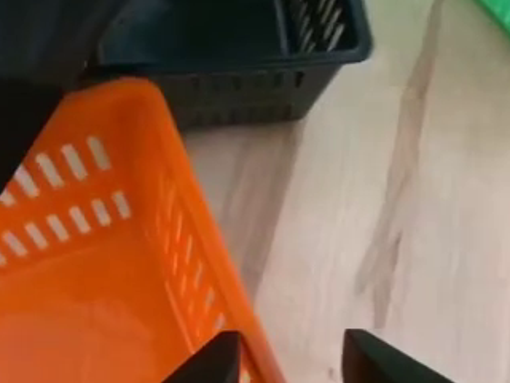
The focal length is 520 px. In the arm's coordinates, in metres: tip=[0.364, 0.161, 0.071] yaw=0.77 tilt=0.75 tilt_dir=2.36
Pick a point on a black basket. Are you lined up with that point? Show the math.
Black basket: pixel (274, 27)
Spot straight below the gripper: (289, 350)
Gap right in the image: about 0.004 m
Gap up in the image: about 0.159 m
Image right, in the arm's axes = (cos(yaw), sin(yaw)) = (cos(0.77), sin(0.77)) = (0.718, 0.696)
Image up, in the arm's axes = (-sin(yaw), cos(yaw)) = (-0.696, 0.718)
Move = gap right * image right + gap up * image up = 0.004 * (0.718, 0.696) + 0.159 * (-0.696, 0.718) = (-0.108, 0.117) m
Target = tip + move = (0.364, 0.161) + (-0.108, 0.117) = (0.256, 0.278) m
Length of the move = sqrt((-0.108)^2 + 0.117^2) = 0.159 m
Lined up (within 0.02 m)? 0.159 >= 0.02, so no
